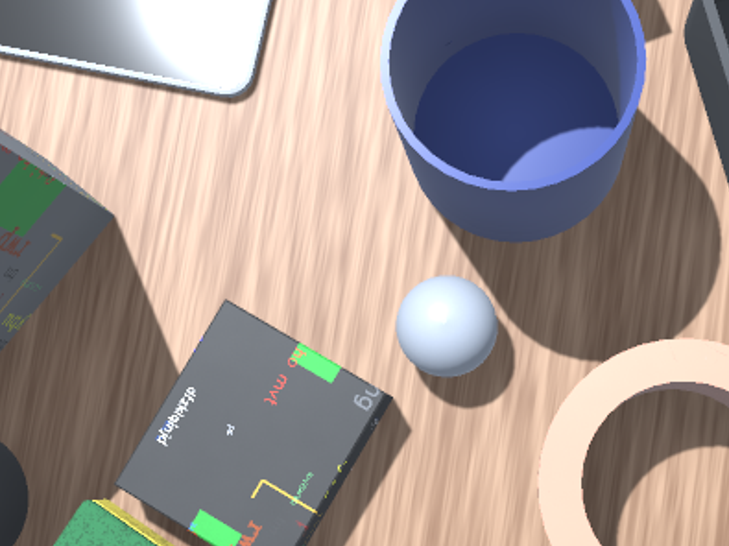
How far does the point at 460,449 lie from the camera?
1.907ft

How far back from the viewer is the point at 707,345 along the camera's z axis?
52.8 cm

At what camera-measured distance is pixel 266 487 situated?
55.8cm

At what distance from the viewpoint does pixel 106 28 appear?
614 mm

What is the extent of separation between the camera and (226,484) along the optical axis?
22.07 inches

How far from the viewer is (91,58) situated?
2.012 feet

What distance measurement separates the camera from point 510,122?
1.947 ft
